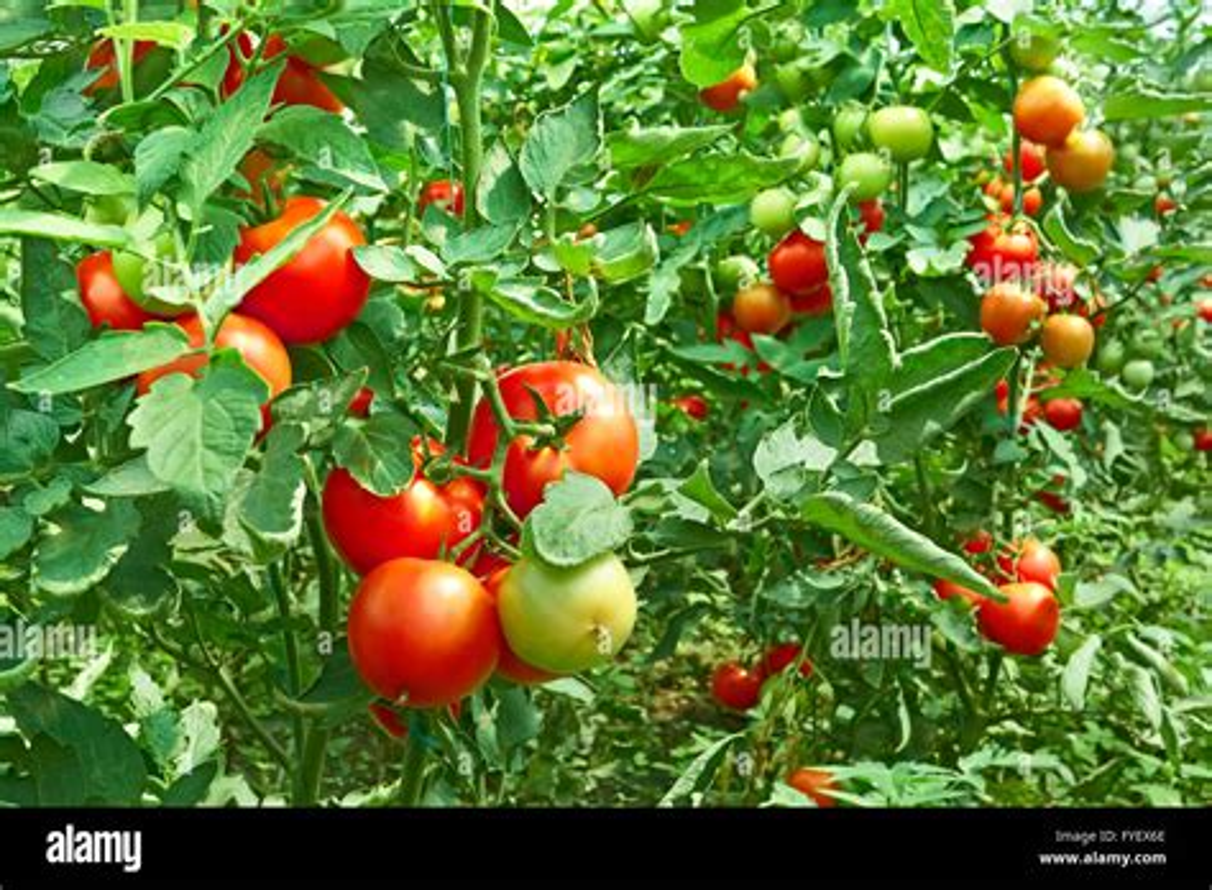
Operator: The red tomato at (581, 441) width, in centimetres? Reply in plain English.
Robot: The real width of the red tomato at (581, 441) is roughly 8.9 centimetres.
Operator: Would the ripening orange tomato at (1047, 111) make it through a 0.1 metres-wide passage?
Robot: yep
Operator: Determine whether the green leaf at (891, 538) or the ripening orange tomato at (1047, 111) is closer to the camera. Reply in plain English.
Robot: Between the green leaf at (891, 538) and the ripening orange tomato at (1047, 111), the one closer to the camera is the green leaf.
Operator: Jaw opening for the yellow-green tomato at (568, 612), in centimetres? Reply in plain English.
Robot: The true width of the yellow-green tomato at (568, 612) is 6.8 centimetres.
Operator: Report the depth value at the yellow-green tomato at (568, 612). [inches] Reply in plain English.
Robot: From the viewpoint of this photo, the yellow-green tomato at (568, 612) is 46.6 inches away.
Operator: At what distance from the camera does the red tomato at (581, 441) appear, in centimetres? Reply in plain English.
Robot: From where the picture was taken, the red tomato at (581, 441) is about 123.8 centimetres away.
